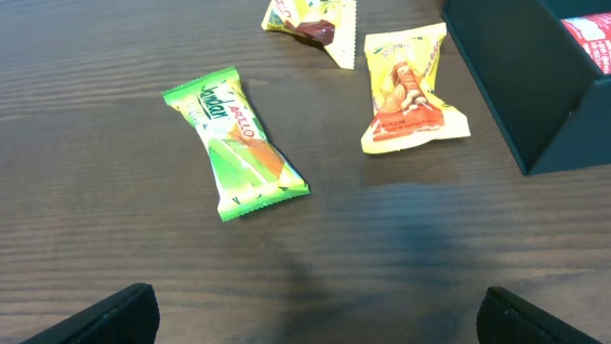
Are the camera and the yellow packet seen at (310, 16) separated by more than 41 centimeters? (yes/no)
No.
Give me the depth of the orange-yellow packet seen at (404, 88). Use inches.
About 8.9 inches from the camera.
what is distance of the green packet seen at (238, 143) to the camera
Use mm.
About 226 millimeters.
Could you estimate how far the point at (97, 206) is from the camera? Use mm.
It's 250 millimeters away.
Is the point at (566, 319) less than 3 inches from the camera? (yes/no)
No.
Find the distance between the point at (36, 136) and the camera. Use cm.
30.1 centimeters from the camera.
